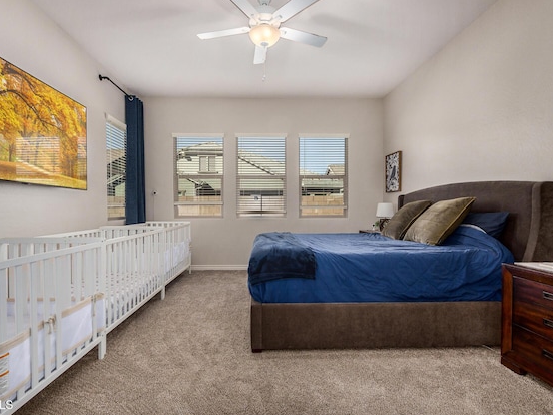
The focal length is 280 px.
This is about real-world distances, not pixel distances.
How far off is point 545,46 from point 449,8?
2.52 ft

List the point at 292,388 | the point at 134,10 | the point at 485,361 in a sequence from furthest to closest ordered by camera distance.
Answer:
the point at 134,10 → the point at 485,361 → the point at 292,388

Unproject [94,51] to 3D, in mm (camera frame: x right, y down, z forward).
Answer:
(-1840, -1571, 2772)

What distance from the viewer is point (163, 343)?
186 cm

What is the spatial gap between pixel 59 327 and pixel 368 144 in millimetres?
4061

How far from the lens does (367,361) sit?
1.70 m

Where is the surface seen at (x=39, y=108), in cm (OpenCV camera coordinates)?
(-180, -75, 206)

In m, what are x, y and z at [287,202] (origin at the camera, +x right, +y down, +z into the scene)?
(0.14, -0.06, 4.18)

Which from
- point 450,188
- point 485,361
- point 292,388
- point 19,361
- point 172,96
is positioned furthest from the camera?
point 172,96

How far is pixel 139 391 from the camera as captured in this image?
1.37m

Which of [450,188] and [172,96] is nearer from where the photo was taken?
[450,188]

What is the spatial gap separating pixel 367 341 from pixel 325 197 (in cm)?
262

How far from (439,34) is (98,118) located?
3.49m

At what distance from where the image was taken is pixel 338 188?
428 centimetres

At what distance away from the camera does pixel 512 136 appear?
2.16m

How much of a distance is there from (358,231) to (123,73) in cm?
369

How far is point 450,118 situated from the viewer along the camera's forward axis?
111 inches

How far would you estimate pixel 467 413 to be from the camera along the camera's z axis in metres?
1.30

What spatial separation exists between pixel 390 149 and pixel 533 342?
292 centimetres

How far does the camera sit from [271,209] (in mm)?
4185

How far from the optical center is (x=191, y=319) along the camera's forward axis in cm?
227

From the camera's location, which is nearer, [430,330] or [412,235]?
[430,330]

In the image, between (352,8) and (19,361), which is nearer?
(19,361)
